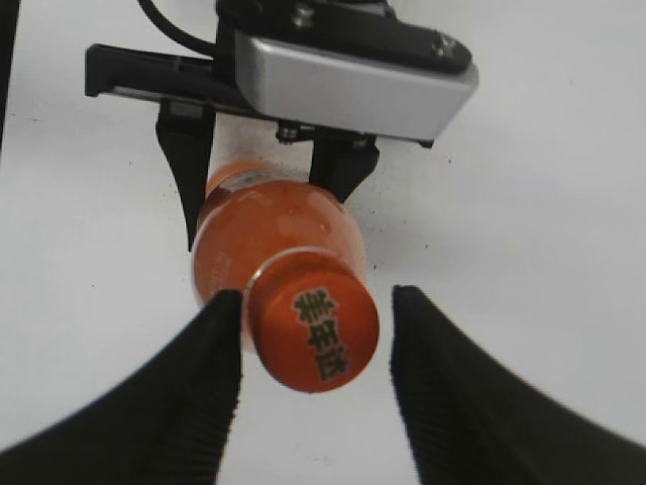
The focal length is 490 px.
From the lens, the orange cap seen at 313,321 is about eleven centimetres away.
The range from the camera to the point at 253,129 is thirty-four centimetres.
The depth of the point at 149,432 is seven centimetres.
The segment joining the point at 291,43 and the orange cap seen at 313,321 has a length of eight centimetres.
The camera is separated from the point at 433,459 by nine centimetres.
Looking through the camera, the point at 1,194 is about thirty-one centimetres away.
